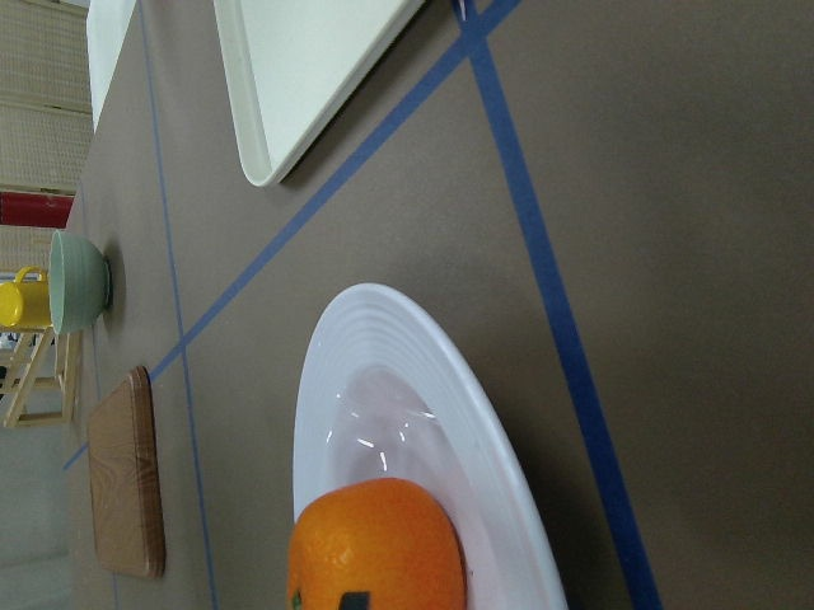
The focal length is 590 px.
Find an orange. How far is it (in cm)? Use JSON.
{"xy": [374, 543], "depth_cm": 18.2}
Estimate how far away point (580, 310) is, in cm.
19.1
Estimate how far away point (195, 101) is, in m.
0.484
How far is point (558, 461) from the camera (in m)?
0.198
